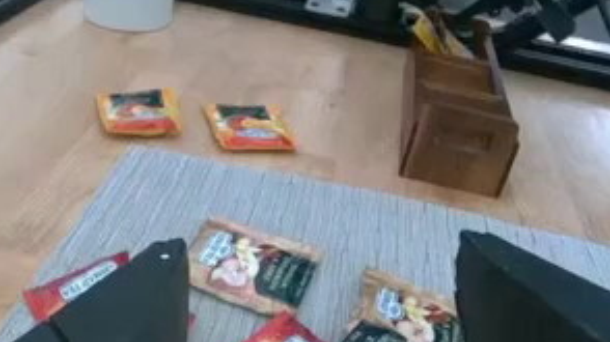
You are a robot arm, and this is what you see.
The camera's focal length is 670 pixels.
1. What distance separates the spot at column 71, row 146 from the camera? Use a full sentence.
The depth of the spot at column 71, row 146 is 47.2 centimeters.
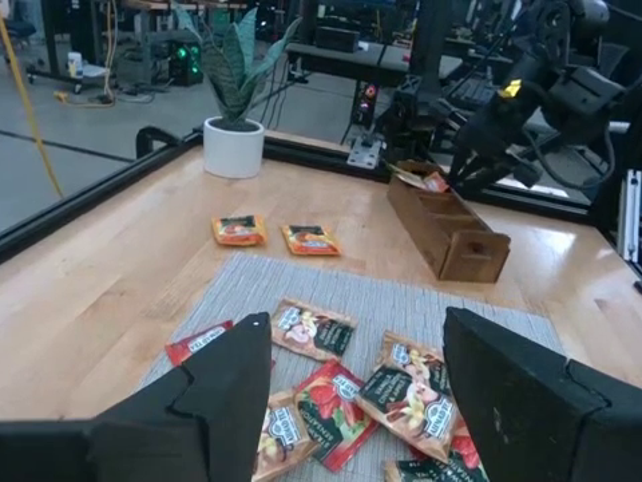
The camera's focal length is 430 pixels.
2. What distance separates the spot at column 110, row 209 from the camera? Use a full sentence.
The depth of the spot at column 110, row 209 is 53.6 centimeters.
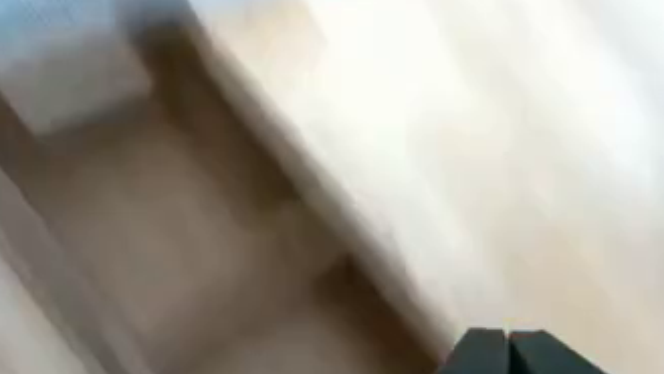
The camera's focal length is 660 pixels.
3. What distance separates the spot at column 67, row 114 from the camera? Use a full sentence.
The depth of the spot at column 67, row 114 is 24.8 centimeters.
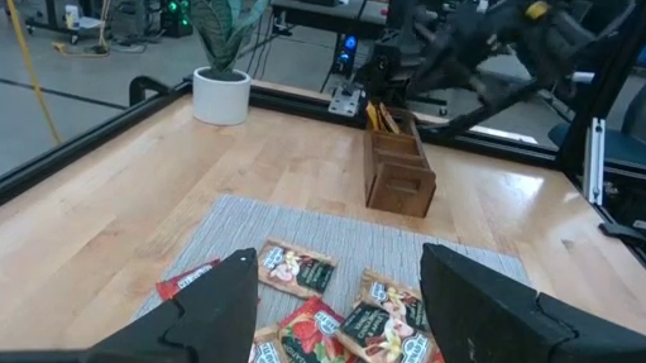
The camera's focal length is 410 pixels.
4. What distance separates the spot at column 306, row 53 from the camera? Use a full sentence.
The depth of the spot at column 306, row 53 is 373.3 centimeters.
